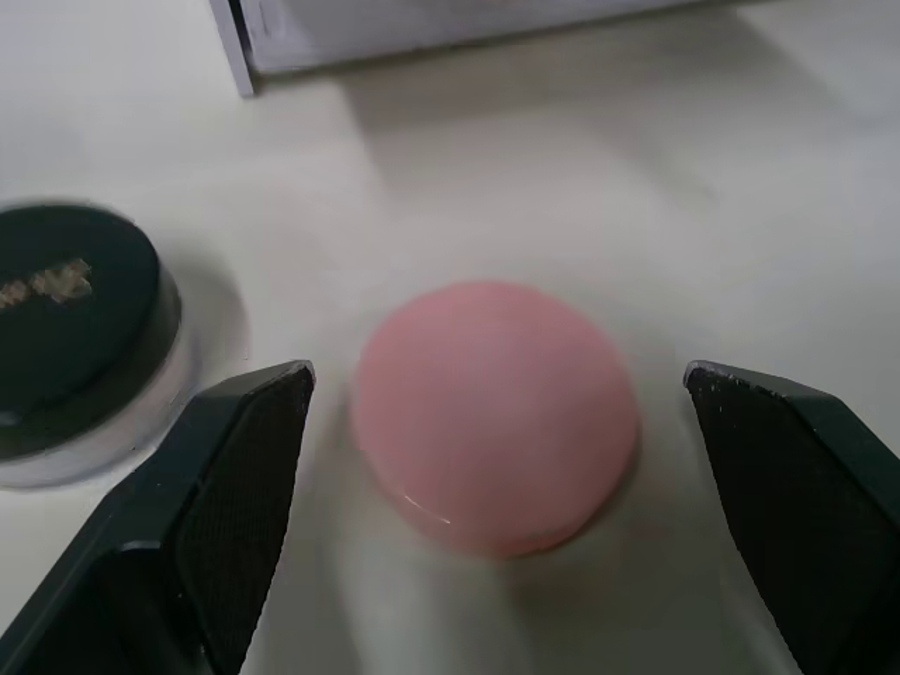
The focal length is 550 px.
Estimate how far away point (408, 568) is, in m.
0.097
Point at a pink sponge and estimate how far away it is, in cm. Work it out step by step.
Position in the image: (495, 411)
Edges: (386, 322), (598, 508)
Size in the image = sqrt((598 - 386)^2 + (508 - 322)^2) = 282 px
True size ≈ 5.5 cm
Depth = focal length * true size / size in the image = 550 * 5.5 / 282 = 10.7 cm
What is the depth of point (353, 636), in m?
0.090
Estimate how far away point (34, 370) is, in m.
0.092
